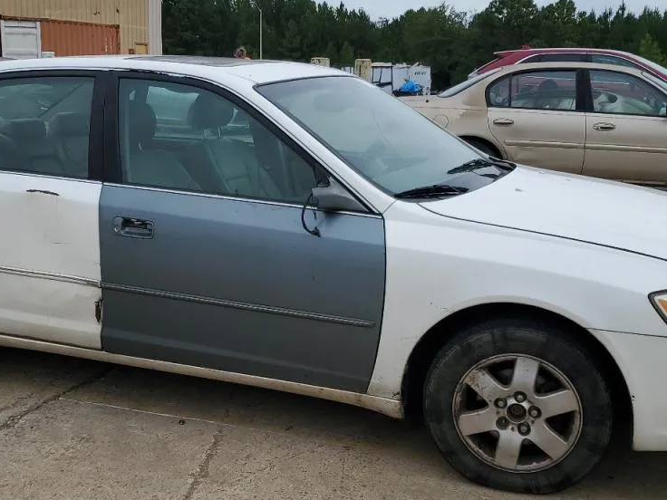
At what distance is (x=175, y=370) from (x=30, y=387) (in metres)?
0.95

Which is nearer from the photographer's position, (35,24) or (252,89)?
(252,89)

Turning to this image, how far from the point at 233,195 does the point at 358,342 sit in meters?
0.78

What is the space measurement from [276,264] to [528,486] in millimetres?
1241

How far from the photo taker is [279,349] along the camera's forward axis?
3632mm

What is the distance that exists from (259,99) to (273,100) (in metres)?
0.07

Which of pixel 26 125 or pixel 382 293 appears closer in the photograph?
pixel 382 293

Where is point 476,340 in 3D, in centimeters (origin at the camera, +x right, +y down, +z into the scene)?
(51, 32, 335)

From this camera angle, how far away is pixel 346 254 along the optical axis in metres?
3.47

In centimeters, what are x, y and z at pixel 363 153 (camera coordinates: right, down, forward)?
(12, -40, 383)

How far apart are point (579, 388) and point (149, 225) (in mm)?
1768

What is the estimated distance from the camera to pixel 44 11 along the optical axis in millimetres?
31238

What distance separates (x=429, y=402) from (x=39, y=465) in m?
1.54

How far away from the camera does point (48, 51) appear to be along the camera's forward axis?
80.5ft

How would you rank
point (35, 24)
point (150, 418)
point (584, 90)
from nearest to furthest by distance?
1. point (150, 418)
2. point (584, 90)
3. point (35, 24)

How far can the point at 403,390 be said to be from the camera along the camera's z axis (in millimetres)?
3532

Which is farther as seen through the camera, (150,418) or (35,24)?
(35,24)

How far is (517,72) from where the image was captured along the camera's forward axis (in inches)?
390

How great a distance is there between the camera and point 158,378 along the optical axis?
454cm

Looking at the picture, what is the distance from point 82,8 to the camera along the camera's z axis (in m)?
33.2

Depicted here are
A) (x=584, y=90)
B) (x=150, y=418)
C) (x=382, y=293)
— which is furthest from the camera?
(x=584, y=90)

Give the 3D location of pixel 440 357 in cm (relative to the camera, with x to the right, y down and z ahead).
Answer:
(39, 39, 343)

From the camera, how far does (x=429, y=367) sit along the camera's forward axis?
3.57 m
